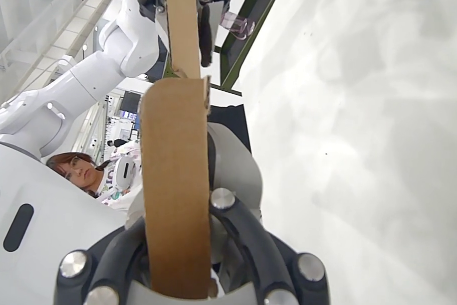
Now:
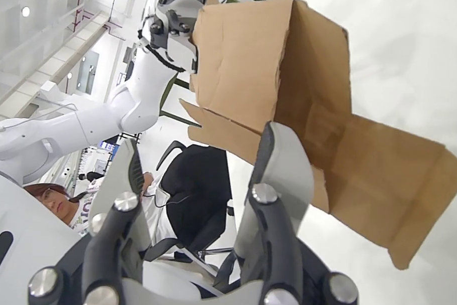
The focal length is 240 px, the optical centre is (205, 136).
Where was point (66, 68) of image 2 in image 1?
[80, 40]
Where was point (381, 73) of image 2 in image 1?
[426, 0]
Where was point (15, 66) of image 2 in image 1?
[31, 43]
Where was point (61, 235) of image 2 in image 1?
[82, 204]
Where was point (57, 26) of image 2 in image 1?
out of view
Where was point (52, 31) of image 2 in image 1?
[61, 3]
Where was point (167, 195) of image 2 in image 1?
hidden
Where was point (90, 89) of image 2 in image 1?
hidden
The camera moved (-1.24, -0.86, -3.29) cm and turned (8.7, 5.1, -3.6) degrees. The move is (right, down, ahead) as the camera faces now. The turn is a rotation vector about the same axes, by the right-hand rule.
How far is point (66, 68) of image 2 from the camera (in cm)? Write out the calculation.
Same point in image 1: (80, 40)
Lens distortion: small
With the camera's turn undone = (80, 40) rotated by (-8.7, -5.1, 3.6) degrees = (64, 68)
Parallax in x = 64 - 66 = -2 px, too small to triangulate
Depth by eye: about 562.1 cm
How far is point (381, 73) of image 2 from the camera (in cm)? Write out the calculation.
Same point in image 1: (426, 0)
Lens distortion: too large to triangulate
Depth by eye: about 29.6 cm
